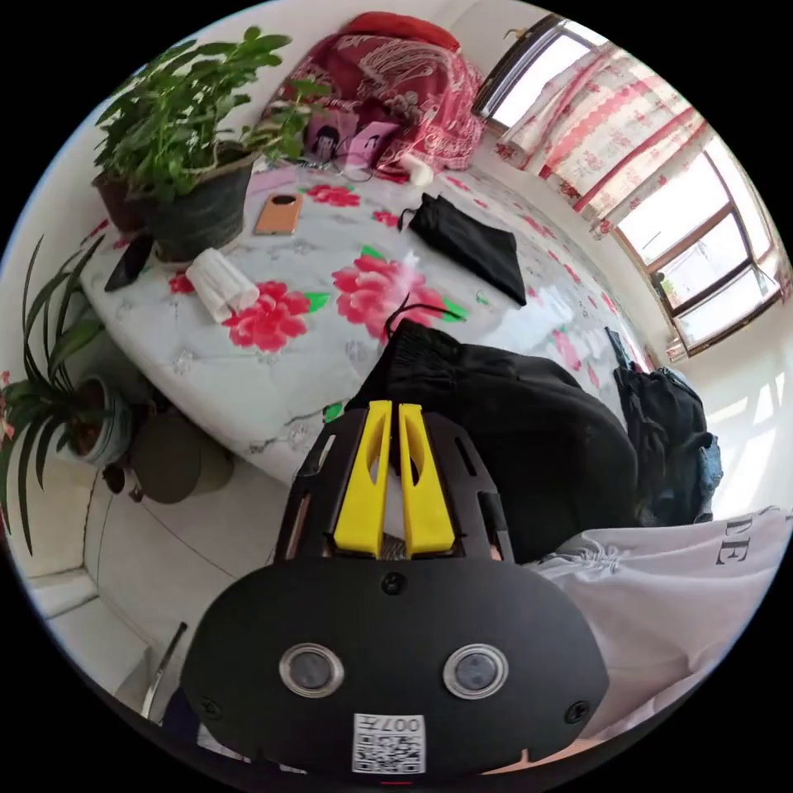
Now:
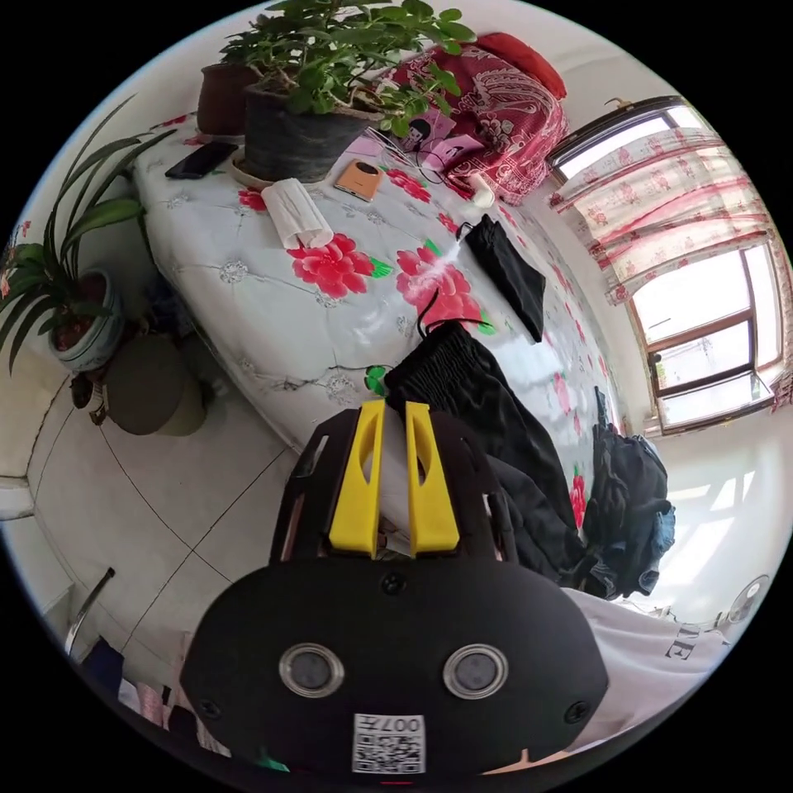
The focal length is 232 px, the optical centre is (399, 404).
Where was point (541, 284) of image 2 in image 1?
[510, 243]
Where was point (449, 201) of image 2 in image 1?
[386, 194]
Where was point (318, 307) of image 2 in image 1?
[261, 368]
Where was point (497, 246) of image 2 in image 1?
[445, 222]
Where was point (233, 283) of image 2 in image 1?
[185, 374]
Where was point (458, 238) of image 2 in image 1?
[400, 229]
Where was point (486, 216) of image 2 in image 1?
[424, 194]
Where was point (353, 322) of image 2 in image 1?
[299, 368]
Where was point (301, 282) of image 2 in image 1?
[241, 349]
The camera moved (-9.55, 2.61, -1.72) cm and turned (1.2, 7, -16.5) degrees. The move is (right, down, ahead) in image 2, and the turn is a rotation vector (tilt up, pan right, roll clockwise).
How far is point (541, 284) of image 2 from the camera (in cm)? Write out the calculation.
In image 1: (510, 243)
Lens distortion: too large to triangulate
Depth ≈ 73.7 cm
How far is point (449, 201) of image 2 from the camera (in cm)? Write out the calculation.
In image 1: (386, 194)
Lens distortion: too large to triangulate
Depth ≈ 60.3 cm
